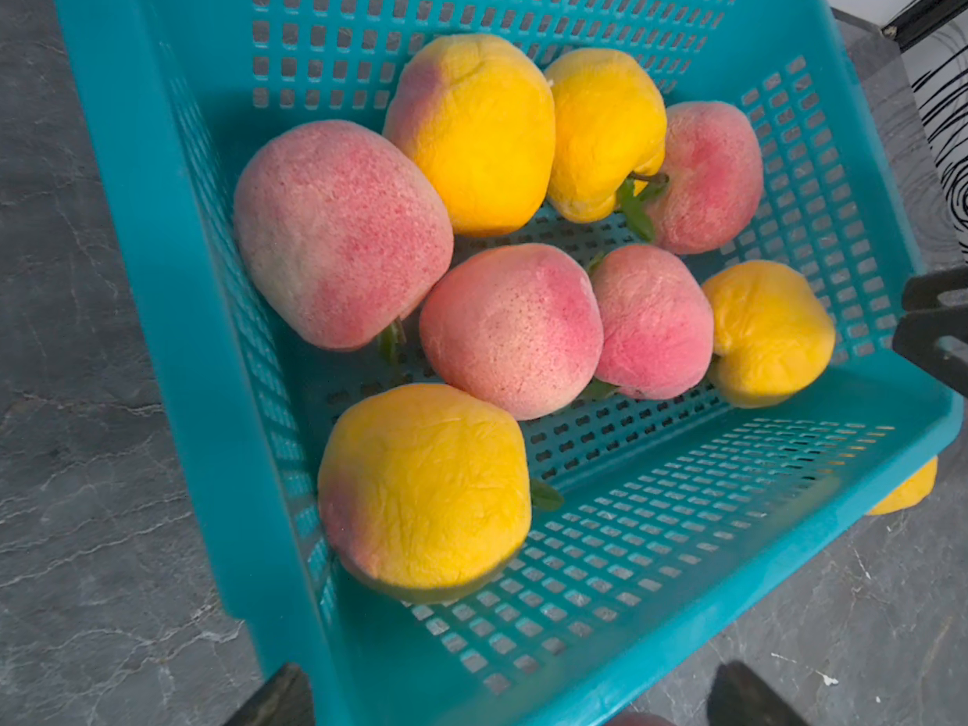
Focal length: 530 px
How far left or right should I steer the arm to line up with the pink peach at (339,212)? Tell me briefly.
Around 53 mm to the left.
from the fingertips, is the teal basket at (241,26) under 500 mm away
Yes.
Along the gripper's axis, how far is the pink peach at (339,212) ahead of the jaws? Tell me briefly.
Something like 106 mm.
In the eye-in-hand camera, how far vertically is the pink peach at (339,212) from the gripper's approach line? Tell me briefly.
Shift 60 mm up to line up.
